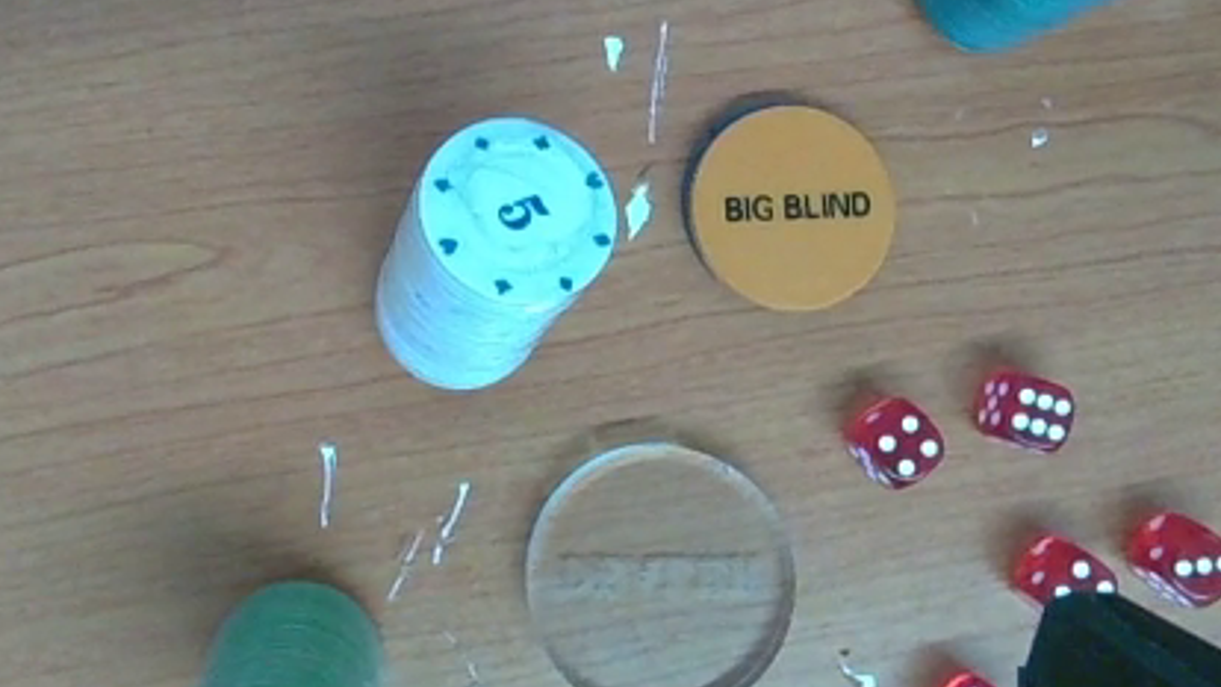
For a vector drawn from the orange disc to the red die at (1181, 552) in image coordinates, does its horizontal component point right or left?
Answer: right
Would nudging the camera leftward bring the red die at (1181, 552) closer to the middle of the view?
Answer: no
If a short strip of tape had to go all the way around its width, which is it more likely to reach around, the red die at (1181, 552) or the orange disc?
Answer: the red die
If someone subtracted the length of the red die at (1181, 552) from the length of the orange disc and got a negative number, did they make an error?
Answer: yes
